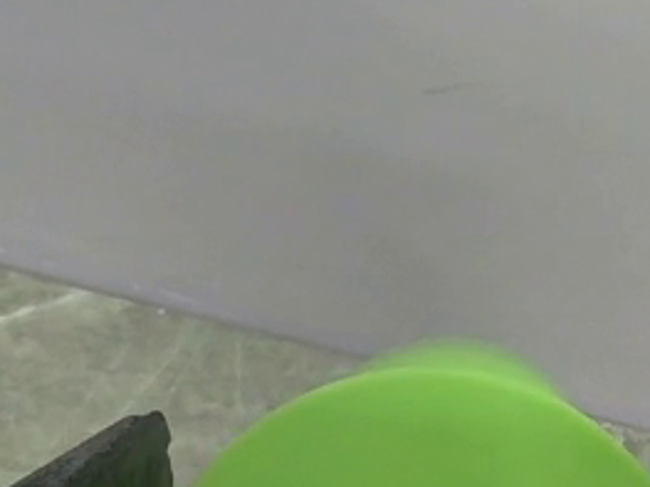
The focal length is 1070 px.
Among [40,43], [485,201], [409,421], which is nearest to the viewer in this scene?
[409,421]

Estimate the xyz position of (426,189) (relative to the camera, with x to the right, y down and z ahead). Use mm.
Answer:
(40, -21, 412)

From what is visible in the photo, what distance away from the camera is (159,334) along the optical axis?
52.3 centimetres

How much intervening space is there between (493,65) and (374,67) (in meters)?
0.040

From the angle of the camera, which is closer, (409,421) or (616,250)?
(409,421)

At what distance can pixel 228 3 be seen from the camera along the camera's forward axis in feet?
1.135

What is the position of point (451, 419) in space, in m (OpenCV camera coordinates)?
(0.016, 0.022, 0.130)

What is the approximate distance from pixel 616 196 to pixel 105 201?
0.691ft

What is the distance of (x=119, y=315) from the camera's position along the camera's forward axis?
52.2 centimetres

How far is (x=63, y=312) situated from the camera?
0.516 meters

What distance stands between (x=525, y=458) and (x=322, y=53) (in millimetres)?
246

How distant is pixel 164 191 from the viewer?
1.465ft

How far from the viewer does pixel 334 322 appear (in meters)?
0.521

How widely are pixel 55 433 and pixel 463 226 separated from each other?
20.8cm

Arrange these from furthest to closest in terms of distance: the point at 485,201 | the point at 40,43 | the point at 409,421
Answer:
the point at 485,201
the point at 40,43
the point at 409,421

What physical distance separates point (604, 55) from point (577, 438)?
0.741ft

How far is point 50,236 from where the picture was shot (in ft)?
1.619

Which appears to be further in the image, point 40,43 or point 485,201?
point 485,201

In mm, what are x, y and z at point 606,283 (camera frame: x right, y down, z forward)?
(122, 17, 449)

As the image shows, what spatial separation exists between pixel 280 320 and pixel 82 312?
0.300 feet

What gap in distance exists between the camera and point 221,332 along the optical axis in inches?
20.89

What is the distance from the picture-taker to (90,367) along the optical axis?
508mm
